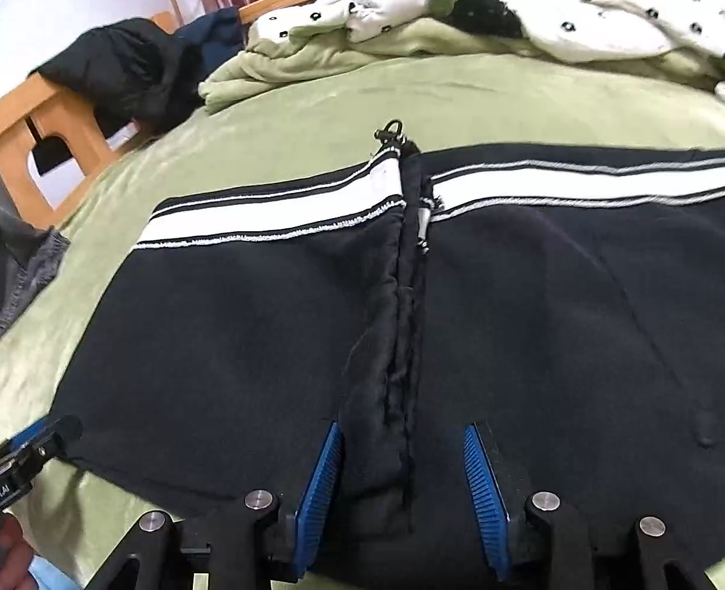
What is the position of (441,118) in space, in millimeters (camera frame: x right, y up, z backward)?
(81, 196, -365)

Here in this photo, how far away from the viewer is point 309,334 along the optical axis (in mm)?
180

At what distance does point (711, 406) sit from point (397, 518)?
13.5cm

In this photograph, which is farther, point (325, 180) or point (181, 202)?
point (181, 202)

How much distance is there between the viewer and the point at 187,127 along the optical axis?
0.799m

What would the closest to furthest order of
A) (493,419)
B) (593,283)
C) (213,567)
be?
(213,567)
(493,419)
(593,283)

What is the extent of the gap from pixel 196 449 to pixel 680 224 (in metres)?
0.308

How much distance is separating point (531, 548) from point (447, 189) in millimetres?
223

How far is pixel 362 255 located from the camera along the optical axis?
0.641ft

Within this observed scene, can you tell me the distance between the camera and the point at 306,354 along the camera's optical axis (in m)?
0.172

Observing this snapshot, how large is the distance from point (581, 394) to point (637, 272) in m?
0.090

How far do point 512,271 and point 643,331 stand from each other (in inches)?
2.84

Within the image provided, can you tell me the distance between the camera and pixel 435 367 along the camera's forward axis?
6.16 inches

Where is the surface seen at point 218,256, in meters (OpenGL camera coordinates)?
(-0.103, 0.029, -0.247)

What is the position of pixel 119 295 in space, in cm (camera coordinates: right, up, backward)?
(-20.0, 0.6, -25.4)

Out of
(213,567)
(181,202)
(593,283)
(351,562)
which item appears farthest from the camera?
(181,202)

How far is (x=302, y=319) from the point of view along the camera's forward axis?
18.9 centimetres

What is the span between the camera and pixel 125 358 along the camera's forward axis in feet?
0.666

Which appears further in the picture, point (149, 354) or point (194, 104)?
point (194, 104)

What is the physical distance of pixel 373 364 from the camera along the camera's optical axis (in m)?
0.133

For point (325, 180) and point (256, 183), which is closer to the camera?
point (325, 180)

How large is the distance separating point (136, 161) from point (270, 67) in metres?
0.382

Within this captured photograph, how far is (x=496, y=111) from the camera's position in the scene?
0.353m
